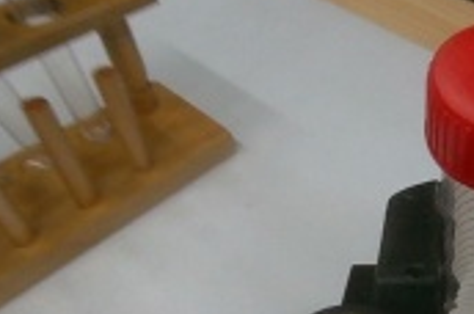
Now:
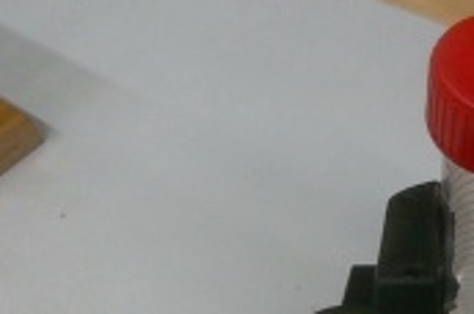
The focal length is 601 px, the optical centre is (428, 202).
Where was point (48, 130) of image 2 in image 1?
[239, 145]
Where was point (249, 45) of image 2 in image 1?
[385, 100]
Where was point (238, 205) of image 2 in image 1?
[373, 214]
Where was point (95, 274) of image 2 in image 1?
[270, 248]
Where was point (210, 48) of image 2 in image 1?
[356, 99]
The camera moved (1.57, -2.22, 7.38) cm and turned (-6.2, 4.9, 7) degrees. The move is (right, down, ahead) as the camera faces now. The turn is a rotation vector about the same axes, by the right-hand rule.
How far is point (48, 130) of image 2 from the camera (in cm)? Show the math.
In image 1: (239, 145)
Lens distortion: small
Corrected for the turn = (239, 145) rotated by (6.2, -4.9, -7) degrees = (168, 104)
Parallax in x = 168 − 48 = 120 px
Pixels from centre = 168 − 428 = -260 px
Depth = (focal length × move right − pixels from centre × move ahead) / parallax = (601 × 1.57 − (-260) × 7.38) / 120 = (943.57 − (-1918.8)) / 120 = 2862.37 / 120 = 23.9 cm
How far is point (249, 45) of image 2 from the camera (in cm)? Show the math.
In image 1: (385, 100)
Lens distortion: small
Corrected for the turn = (385, 100) rotated by (6.2, -4.9, -7) degrees = (315, 40)
Parallax in x = 315 − 249 = 66 px
Pixels from centre = 315 − 428 = -113 px
Depth = (focal length × move right − pixels from centre × move ahead) / parallax = (601 × 1.57 − (-113) × 7.38) / 66 = (943.57 − (-833.94)) / 66 = 1777.51 / 66 = 26.9 cm
